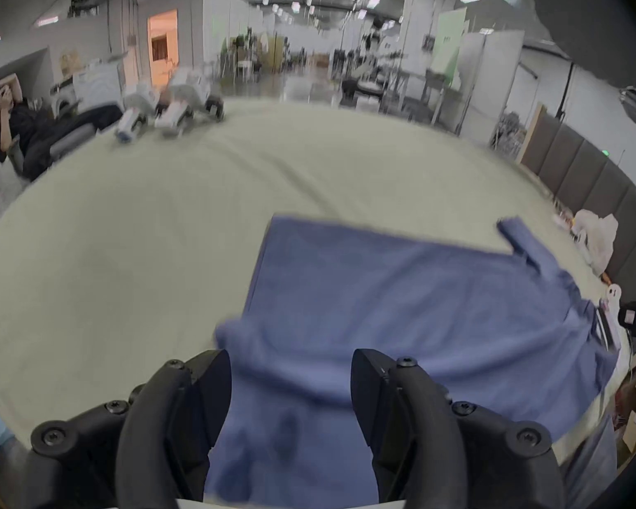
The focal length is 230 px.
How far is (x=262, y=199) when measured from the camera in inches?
13.06

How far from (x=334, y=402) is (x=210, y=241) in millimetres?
222

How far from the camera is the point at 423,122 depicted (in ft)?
10.314

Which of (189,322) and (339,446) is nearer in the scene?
(339,446)

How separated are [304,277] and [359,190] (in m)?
0.210

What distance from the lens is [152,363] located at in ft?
0.517

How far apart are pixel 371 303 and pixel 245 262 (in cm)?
14.5

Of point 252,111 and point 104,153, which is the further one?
point 252,111

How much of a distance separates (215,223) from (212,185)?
0.099 metres

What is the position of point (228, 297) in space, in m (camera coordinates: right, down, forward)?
(-0.089, 0.044, 0.218)

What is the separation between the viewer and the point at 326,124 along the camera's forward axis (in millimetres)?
629

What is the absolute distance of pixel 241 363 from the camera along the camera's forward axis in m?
0.175

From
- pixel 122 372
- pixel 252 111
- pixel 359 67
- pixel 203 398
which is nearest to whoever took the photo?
pixel 203 398

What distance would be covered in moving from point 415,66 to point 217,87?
4.337m

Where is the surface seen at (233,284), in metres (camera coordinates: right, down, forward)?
(-0.087, 0.031, 0.230)

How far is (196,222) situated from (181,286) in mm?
102

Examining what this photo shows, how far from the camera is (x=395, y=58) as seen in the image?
9.258 ft

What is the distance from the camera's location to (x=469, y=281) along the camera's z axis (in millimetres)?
284

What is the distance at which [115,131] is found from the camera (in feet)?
1.421

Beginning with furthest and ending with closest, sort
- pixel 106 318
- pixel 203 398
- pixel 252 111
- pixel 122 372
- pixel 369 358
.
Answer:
1. pixel 252 111
2. pixel 106 318
3. pixel 122 372
4. pixel 369 358
5. pixel 203 398

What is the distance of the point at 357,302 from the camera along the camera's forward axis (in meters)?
0.238

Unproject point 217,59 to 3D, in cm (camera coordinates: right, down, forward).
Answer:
(-249.8, -521.2, 436.3)

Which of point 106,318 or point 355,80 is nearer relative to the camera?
point 106,318
